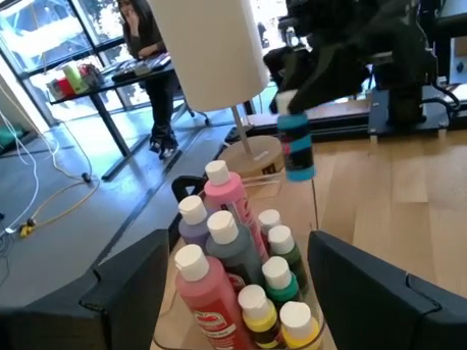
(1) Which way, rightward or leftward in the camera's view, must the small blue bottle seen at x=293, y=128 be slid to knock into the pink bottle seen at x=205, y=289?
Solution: leftward
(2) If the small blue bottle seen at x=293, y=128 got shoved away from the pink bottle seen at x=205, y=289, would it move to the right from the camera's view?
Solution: yes
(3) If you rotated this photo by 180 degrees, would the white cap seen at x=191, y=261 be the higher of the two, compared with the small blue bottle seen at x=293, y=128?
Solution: yes
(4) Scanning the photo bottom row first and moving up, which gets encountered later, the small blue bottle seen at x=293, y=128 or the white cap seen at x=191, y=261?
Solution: the small blue bottle
